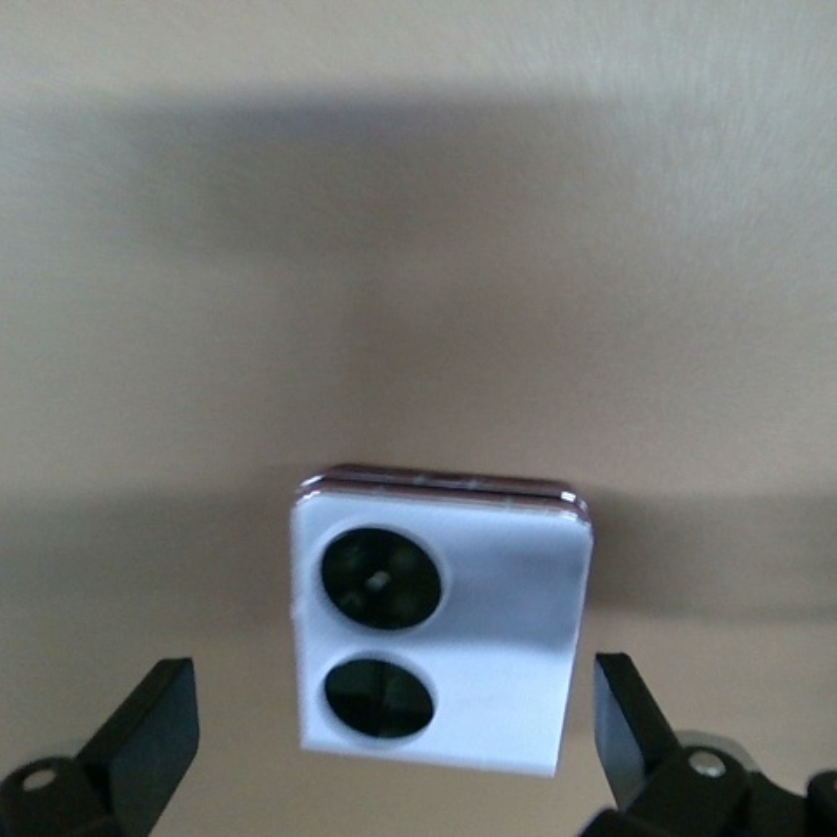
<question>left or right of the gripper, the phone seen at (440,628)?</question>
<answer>Right.</answer>
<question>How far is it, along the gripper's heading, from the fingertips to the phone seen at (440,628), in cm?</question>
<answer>1.9 cm.</answer>
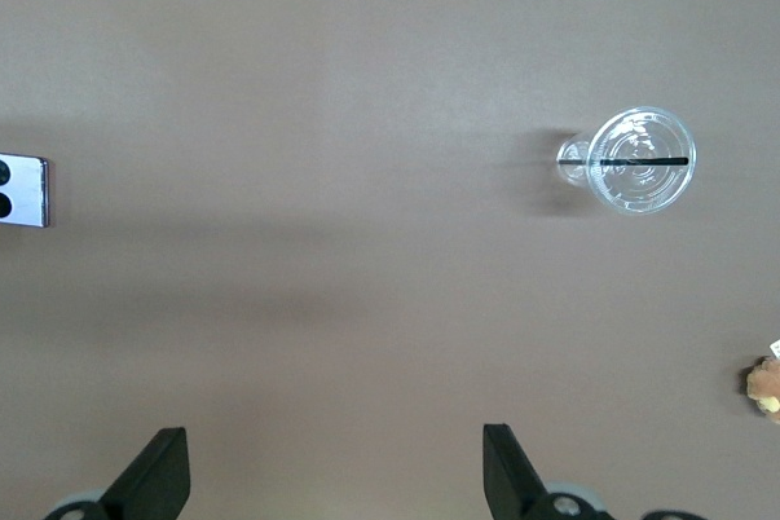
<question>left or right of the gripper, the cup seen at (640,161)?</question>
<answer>Right.</answer>
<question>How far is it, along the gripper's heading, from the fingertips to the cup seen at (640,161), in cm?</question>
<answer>30.2 cm.</answer>
